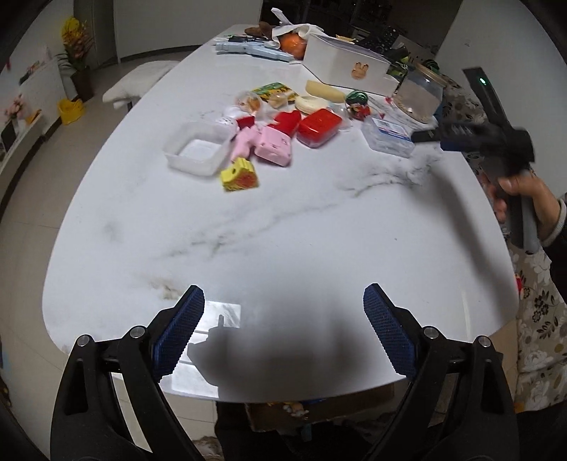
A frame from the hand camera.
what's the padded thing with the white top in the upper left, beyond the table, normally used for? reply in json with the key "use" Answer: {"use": "sitting on"}
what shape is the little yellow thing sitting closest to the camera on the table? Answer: it's roughly a cube.
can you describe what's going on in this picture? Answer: a big pale table has a bunch of small colorful things grouped toward its far side, while most of the near part is empty. black gripper fingers show at the bottom, and someone's hand on the right is holding another black device. there are also some flowers and a seat in the background.
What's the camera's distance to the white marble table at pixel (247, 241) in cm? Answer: Roughly 20.2 centimeters from the viewpoint.
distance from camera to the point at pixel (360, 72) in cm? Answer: I'd estimate 40.2 centimeters.
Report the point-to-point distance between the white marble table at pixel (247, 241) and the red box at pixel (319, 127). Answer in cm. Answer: Looks like 18.1 centimeters.
